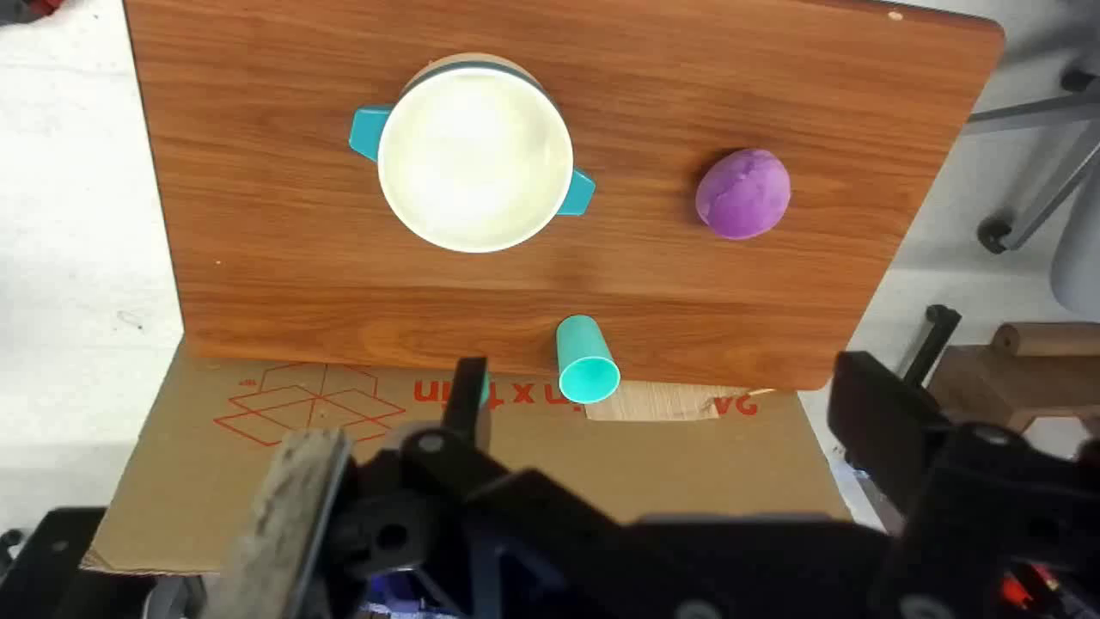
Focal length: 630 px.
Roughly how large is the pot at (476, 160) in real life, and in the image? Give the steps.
Real span ~ 12.3 cm
Edges: (419, 72), (525, 240)
Span in the image = sqrt((525 - 419)**2 + (240 - 72)**2) = 199 px
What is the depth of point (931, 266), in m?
1.430
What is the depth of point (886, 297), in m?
1.470
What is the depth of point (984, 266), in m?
1.441
